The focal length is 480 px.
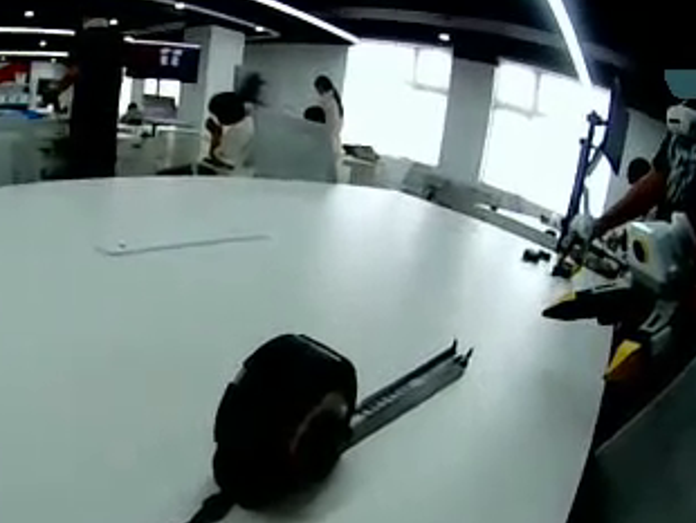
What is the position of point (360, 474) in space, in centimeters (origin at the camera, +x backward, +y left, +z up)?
(-28.1, -1.3, -13.2)

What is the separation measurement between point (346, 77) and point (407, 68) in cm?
99.7

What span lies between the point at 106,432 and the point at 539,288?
933mm

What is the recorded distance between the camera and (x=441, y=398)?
40.5 centimetres

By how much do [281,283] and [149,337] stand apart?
22.6 centimetres

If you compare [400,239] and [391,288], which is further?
[400,239]

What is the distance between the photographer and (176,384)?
31.9 centimetres

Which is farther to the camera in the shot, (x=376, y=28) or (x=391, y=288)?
(x=376, y=28)

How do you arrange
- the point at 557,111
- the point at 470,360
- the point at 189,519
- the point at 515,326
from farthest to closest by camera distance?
the point at 557,111
the point at 515,326
the point at 470,360
the point at 189,519

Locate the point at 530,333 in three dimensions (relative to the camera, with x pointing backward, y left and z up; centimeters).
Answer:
(-66.4, -27.6, -8.9)

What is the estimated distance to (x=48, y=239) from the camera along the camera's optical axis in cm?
57.2

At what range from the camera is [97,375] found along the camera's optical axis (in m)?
0.301

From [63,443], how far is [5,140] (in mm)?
1224

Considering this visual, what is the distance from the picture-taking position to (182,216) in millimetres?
813

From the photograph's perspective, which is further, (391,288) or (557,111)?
(557,111)

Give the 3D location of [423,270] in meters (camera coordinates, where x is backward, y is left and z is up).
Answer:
(-0.822, -0.131, -0.012)

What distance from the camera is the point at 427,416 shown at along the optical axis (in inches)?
14.65

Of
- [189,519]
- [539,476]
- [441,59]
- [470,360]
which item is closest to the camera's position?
[189,519]

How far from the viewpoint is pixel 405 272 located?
775 millimetres

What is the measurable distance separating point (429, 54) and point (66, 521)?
6767 millimetres

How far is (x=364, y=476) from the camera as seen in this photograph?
0.280m

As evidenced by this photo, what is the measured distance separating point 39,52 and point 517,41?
619.2 centimetres

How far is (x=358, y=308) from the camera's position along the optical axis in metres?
0.560
